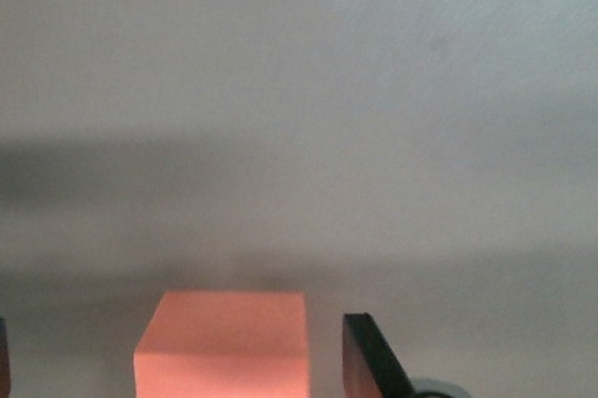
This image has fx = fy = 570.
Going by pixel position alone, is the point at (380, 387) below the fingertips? Yes.
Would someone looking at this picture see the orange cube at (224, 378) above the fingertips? No.
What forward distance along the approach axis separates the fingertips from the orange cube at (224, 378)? Estimated 0.030 meters.
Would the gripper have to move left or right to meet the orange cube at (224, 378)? For the orange cube at (224, 378), it's right.
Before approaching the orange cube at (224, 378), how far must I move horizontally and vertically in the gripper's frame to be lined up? The gripper should go 0.014 meters right and 0.036 meters down.
